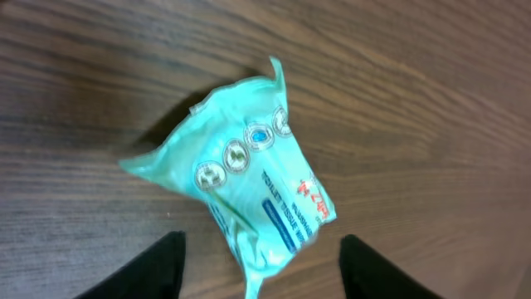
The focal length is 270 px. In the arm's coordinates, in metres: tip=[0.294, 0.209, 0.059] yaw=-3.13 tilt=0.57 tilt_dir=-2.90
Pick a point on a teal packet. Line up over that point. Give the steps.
Teal packet: pixel (227, 160)
Where the gripper would land: (230, 213)
Offset right in the image ≈ 0.002 m
Offset up in the image ≈ 0.022 m
Image right, in the arm's axes = (cos(yaw), sin(yaw)) = (cos(-3.13), sin(-3.13)) = (-1.000, -0.012)
Image up, in the arm's axes = (-sin(yaw), cos(yaw)) = (0.012, -1.000)
Move = offset right × image right + offset up × image up = 0.002 × (-1.000, -0.012) + 0.022 × (0.012, -1.000) = (-0.002, -0.022) m
Goal = tip + move = (0.294, 0.209) + (-0.002, -0.022) = (0.292, 0.187) m
Length of the move = √((-0.002)² + (-0.022)²) = 0.022 m
Lined up already (within 0.02 m)? 0.022 ≥ 0.02, so no
